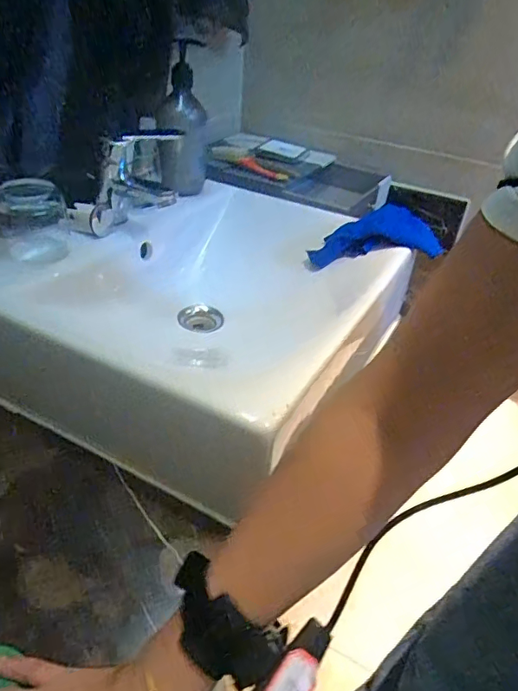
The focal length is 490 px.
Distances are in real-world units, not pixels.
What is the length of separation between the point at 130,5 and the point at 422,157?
61.8 centimetres

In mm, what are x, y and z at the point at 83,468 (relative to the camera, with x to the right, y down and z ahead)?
(-172, 121, 486)

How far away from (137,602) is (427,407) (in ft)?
0.938

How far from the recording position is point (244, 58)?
98.0cm

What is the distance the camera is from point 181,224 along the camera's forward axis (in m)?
0.714

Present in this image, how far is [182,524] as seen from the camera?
0.445 metres

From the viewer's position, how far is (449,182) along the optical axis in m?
0.929

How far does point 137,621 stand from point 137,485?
12.4 cm

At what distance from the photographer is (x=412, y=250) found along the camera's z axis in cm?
65.6

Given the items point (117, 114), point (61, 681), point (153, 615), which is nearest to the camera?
point (61, 681)

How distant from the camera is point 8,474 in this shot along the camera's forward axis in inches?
18.87

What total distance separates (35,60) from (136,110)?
25.5 centimetres

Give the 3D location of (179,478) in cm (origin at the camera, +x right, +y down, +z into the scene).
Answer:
(-7.7, 12.9, 48.0)

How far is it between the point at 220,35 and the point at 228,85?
0.138m

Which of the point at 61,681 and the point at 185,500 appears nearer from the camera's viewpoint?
the point at 61,681

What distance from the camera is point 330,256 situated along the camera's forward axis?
681 mm

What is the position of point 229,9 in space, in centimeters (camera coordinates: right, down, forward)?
(-4.8, -55.8, 82.9)

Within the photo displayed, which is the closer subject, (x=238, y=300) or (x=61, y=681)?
(x=61, y=681)

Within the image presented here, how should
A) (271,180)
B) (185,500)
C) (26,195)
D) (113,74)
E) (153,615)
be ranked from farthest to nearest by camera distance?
(271,180), (113,74), (26,195), (185,500), (153,615)

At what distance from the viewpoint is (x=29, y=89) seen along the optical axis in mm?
545

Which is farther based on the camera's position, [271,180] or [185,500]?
[271,180]

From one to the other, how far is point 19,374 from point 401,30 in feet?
2.961

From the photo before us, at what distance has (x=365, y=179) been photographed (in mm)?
945
